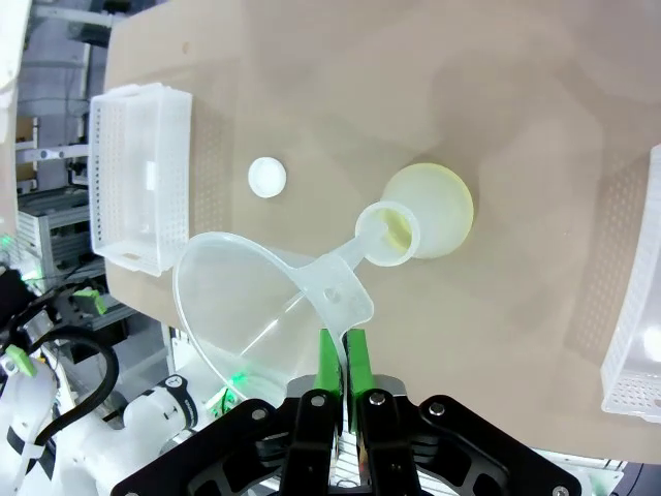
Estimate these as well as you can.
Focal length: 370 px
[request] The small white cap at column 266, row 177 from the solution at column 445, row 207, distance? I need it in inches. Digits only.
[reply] 9.8
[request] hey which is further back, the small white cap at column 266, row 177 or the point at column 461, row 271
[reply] small white cap at column 266, row 177
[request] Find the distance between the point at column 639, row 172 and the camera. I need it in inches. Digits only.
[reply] 11.8
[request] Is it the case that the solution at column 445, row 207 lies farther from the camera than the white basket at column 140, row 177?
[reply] no
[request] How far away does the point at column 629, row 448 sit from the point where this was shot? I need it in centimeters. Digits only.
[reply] 34.4
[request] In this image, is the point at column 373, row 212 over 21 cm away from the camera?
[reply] yes
